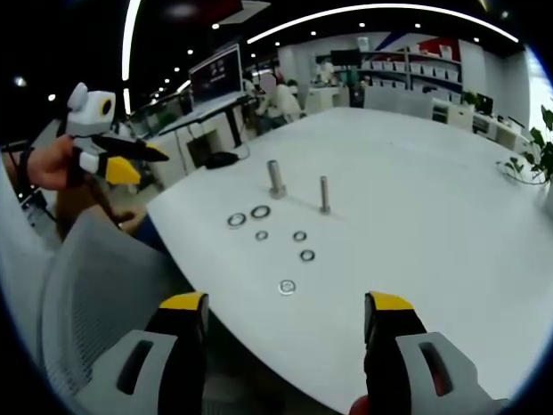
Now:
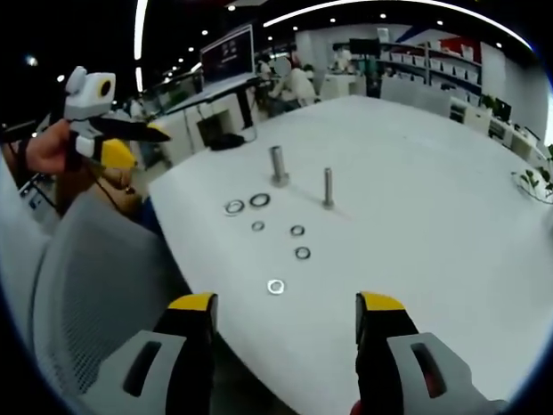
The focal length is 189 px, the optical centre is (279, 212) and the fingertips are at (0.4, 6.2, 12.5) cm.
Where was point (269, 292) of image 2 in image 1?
[280, 293]
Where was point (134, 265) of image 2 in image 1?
[140, 282]
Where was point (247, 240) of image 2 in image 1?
[252, 249]
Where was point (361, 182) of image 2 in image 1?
[354, 187]
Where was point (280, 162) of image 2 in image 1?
[277, 175]
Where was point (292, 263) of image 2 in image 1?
[298, 265]
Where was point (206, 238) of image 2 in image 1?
[212, 250]
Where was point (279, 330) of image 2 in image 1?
[293, 328]
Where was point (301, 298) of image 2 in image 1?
[310, 298]
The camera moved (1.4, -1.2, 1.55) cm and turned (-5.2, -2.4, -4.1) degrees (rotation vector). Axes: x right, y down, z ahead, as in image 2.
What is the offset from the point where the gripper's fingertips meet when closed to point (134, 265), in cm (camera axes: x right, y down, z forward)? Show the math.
In image 1: (140, 282)
Lens distortion: too large to triangulate
Estimated depth ≈ 19.9 cm
Right of the camera ≈ -20.2 cm
Down from the camera ≈ 7.5 cm
Offset = (right, down, depth) - fingertips = (-20.2, 7.5, 19.9) - (0.4, 6.2, 12.5) = (-20.6, 1.3, 7.4) cm
Between the fingers? no
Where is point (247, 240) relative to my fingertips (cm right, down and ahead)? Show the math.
In image 1: (252, 249)
Lens distortion: too large to triangulate
Estimated depth ≈ 25.0 cm
Right of the camera = (x - centre x) * depth / focal length = (247 - 279) * 25.0 / 189 = -4.2 cm
Down from the camera = (y - centre y) * depth / focal length = (240 - 212) * 25.0 / 189 = 3.7 cm
Offset = (right, down, depth) - fingertips = (-4.2, 3.7, 25.0) - (0.4, 6.2, 12.5) = (-4.6, -2.5, 12.5) cm
Between the fingers? no
